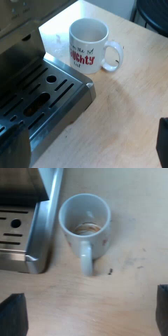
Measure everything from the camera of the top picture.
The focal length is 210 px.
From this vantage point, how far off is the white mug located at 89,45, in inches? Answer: 16.0 inches.
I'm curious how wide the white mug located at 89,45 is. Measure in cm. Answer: roughly 10.4 centimetres
